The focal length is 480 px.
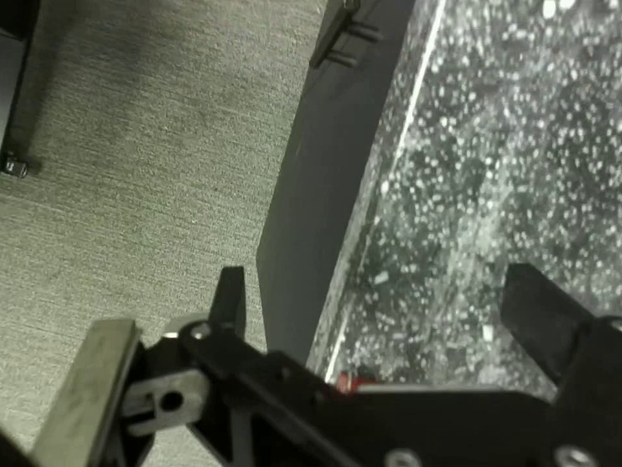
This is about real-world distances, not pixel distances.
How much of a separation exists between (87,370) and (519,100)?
16.3 cm

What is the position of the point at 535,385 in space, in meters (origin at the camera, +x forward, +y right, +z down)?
(0.189, 0.087, 0.059)

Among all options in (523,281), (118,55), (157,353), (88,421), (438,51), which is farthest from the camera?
(118,55)

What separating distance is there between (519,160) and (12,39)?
3.084ft

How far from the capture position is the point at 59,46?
864 millimetres

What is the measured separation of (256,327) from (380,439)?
93.2cm

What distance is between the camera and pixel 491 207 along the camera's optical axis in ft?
0.583

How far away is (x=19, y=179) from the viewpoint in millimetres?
889

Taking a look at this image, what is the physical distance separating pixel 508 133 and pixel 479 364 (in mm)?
87

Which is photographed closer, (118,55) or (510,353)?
(510,353)

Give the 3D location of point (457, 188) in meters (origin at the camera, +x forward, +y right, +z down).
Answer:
(0.175, 0.053, -0.016)

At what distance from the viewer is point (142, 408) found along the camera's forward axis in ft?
0.335

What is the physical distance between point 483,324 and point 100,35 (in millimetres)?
919

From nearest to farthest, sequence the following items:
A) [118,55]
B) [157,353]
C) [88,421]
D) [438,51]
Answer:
[88,421]
[157,353]
[438,51]
[118,55]

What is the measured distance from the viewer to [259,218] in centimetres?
95.5

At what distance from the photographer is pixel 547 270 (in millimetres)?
183

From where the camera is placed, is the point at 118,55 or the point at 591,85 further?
the point at 118,55

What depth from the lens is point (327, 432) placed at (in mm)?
77

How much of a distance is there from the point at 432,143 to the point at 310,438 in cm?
12.3

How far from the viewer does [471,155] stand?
0.175 metres

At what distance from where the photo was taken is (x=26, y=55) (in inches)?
32.97

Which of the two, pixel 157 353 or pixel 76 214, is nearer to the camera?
pixel 157 353

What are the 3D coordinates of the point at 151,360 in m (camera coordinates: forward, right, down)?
(0.112, -0.038, 0.030)
